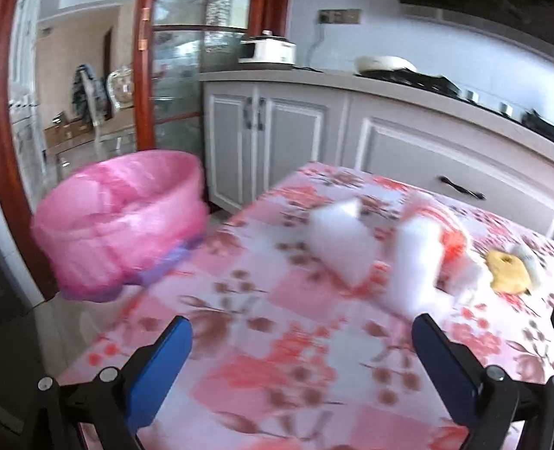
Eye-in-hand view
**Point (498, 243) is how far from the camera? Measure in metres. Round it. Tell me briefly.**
Measured from the camera, point (498, 243) is 0.33 m away.

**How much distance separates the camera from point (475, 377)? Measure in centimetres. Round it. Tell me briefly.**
The estimated depth of point (475, 377) from the camera is 5 cm.

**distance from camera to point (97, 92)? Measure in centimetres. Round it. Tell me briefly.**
The range from the camera to point (97, 92) is 180 cm.

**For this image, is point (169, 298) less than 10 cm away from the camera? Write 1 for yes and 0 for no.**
0

